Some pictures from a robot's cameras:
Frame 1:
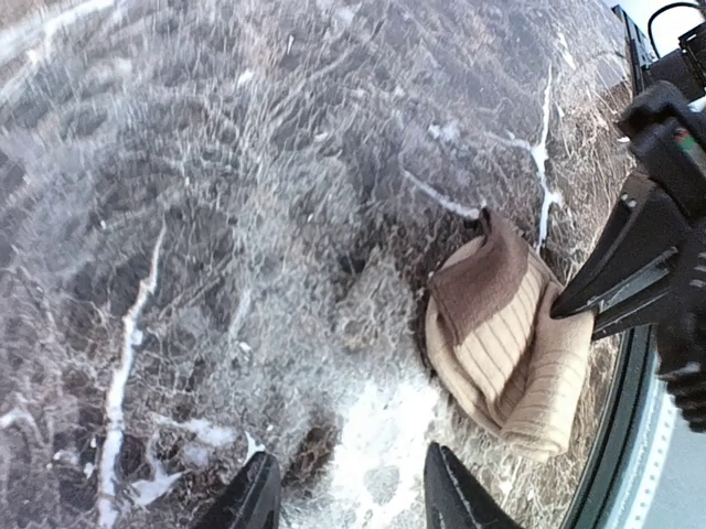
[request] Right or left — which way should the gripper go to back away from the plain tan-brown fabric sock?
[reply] left
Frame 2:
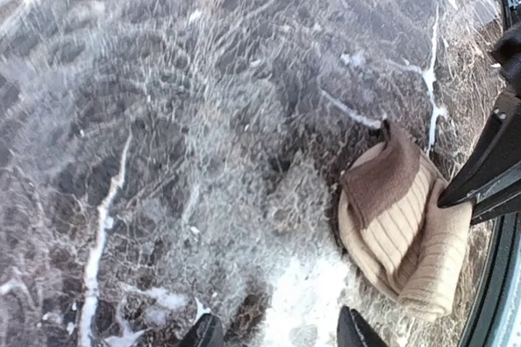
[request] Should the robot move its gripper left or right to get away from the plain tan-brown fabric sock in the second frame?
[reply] left
